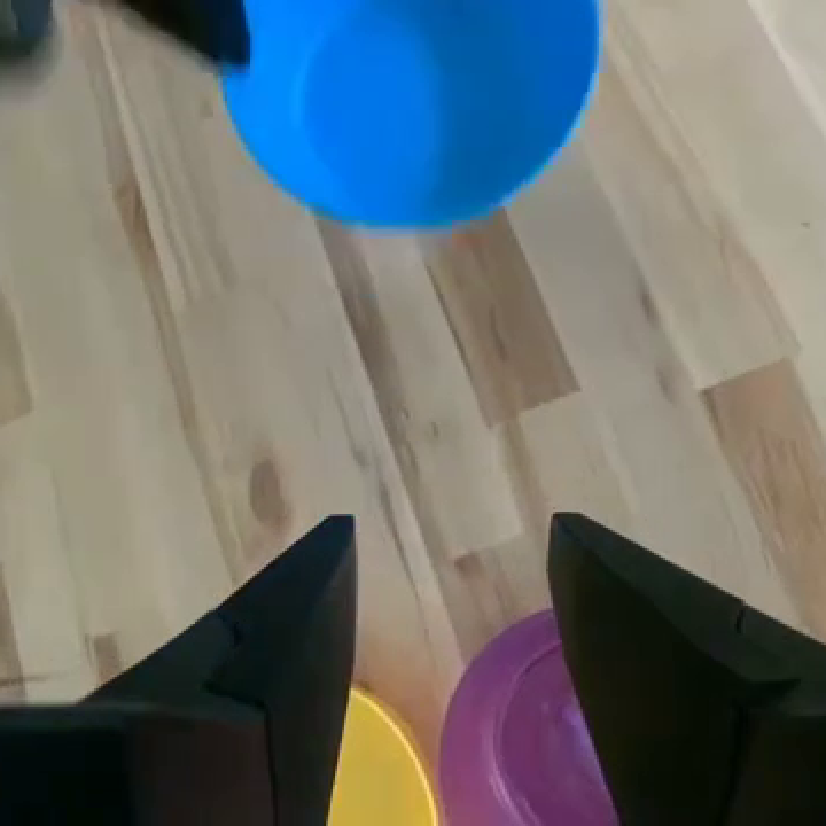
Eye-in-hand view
How far the fingers are from the purple bowl near (528, 723)?
[1] 48.0cm
[2] 23.1cm
Answer:
2
